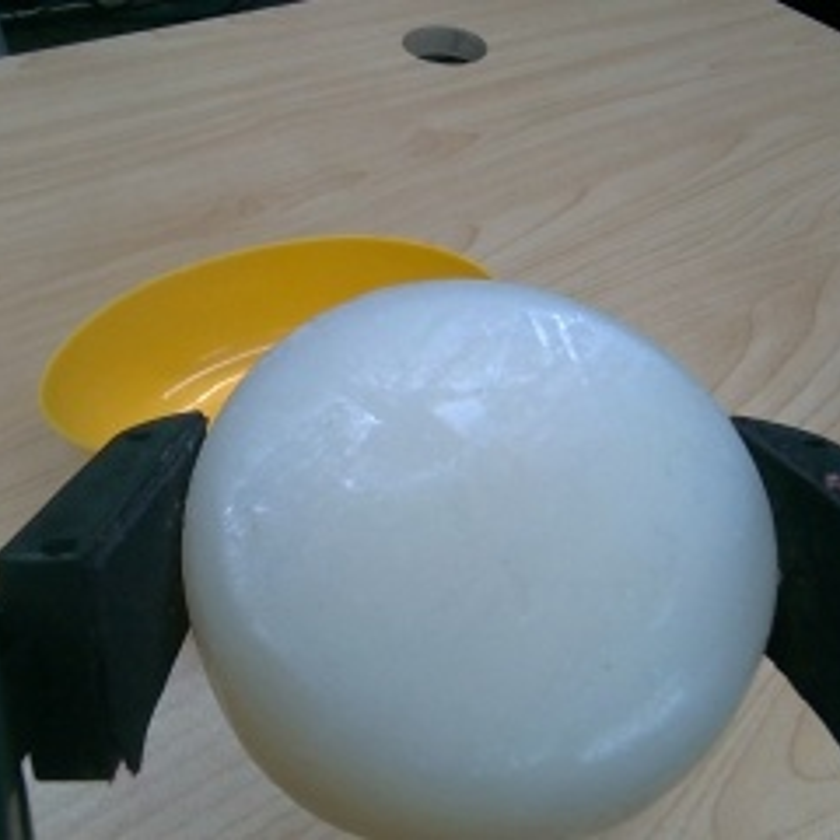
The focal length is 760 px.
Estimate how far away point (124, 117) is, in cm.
37.1
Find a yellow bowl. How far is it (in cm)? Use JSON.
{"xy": [159, 358], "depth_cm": 21.7}
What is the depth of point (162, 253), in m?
0.307
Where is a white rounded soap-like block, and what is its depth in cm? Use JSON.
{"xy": [477, 537], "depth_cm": 7.5}
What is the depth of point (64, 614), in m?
0.066
